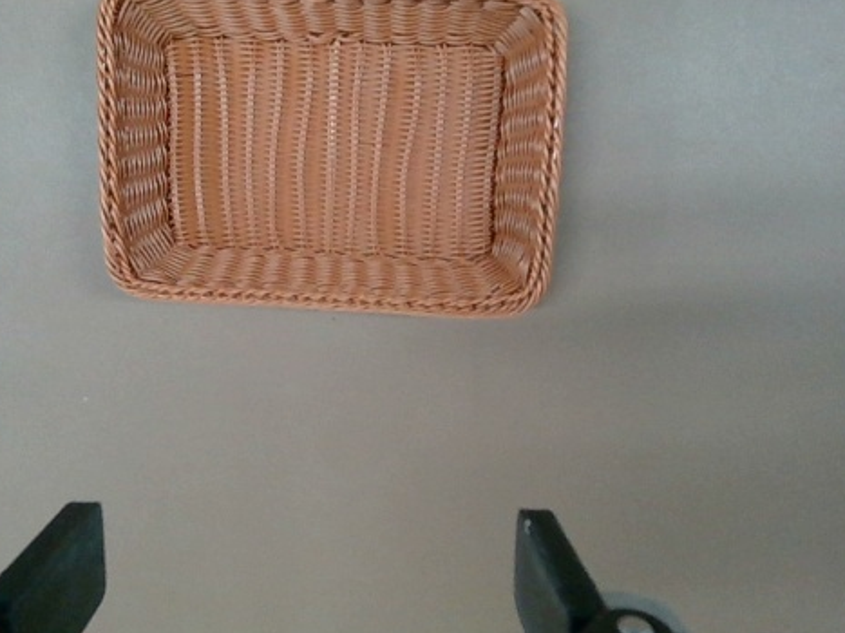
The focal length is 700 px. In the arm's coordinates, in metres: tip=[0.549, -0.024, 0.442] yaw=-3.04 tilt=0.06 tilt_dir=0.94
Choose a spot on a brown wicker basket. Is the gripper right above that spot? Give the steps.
Brown wicker basket: at (326, 140)
Going straight down, the gripper lands at: (363, 295)
Offset right in the picture ≈ -0.031 m
Offset up in the picture ≈ 0.122 m
Picture right, in the arm's axes = (cos(yaw), sin(yaw)) = (cos(-3.04), sin(-3.04)) = (-0.995, -0.101)
Picture up, in the arm's axes = (-sin(yaw), cos(yaw)) = (0.101, -0.995)
Move = offset right × picture right + offset up × picture up = -0.031 × (-0.995, -0.101) + 0.122 × (0.101, -0.995) = (0.043, -0.118) m
New position = tip + move = (0.549, -0.024) + (0.043, -0.118) = (0.592, -0.142) m
Length of the move = √(0.043² + (-0.118)²) = 0.126 m
Lined up (within 0.02 m)? 0.126 ≥ 0.02, so no
